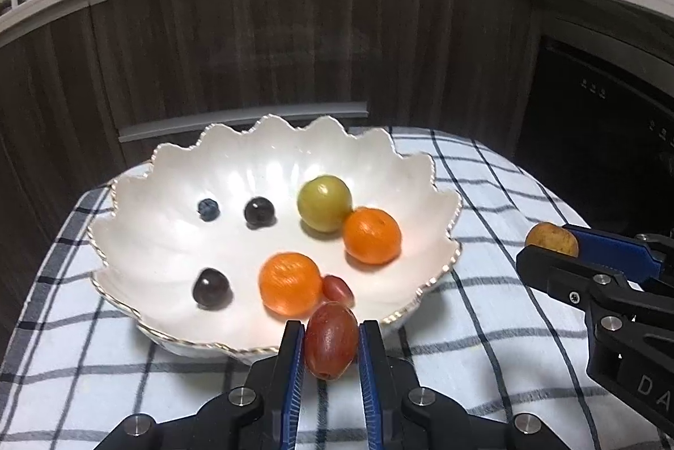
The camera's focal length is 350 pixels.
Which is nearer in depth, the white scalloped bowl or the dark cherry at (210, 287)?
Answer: the dark cherry
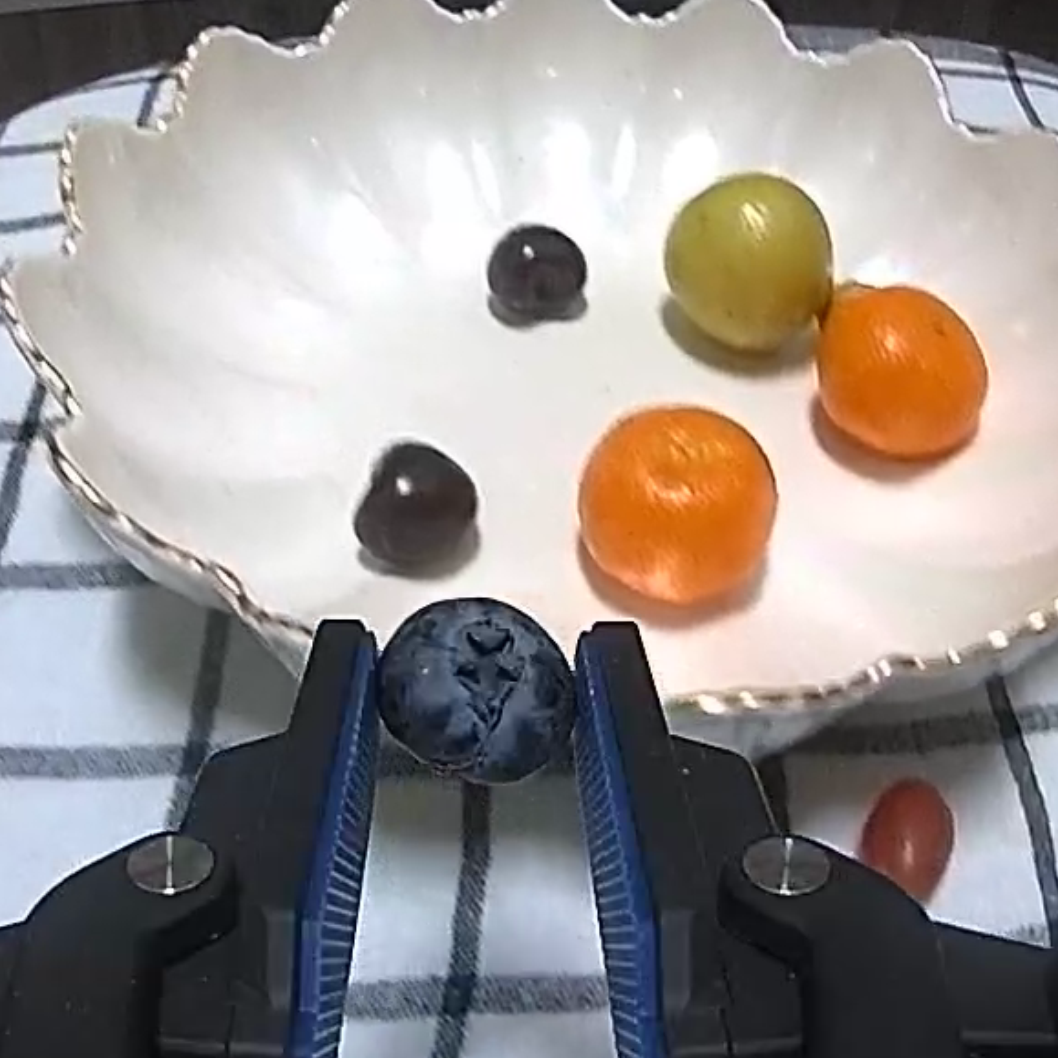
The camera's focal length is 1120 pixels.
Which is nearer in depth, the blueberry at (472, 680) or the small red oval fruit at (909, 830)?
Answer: the blueberry
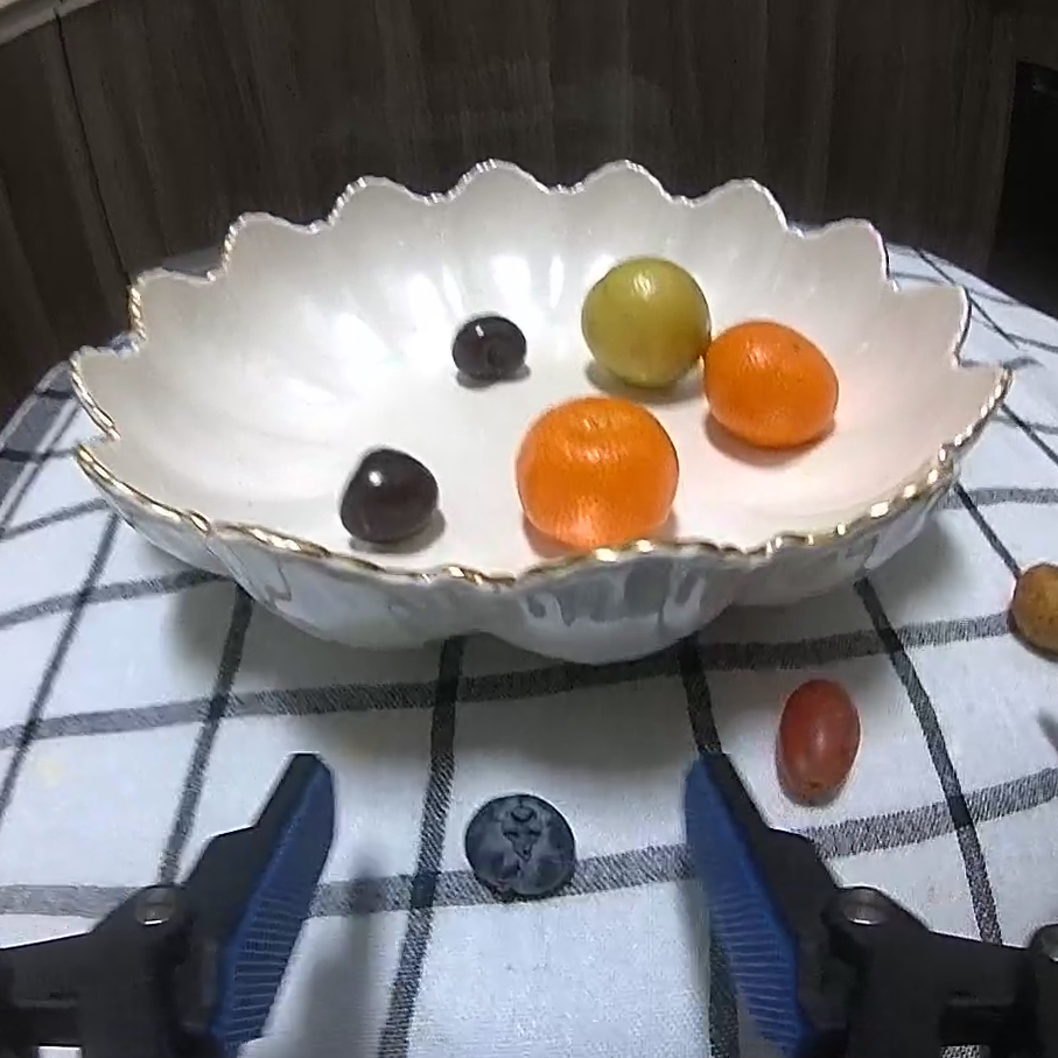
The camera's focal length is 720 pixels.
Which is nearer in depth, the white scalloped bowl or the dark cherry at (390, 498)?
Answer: the dark cherry
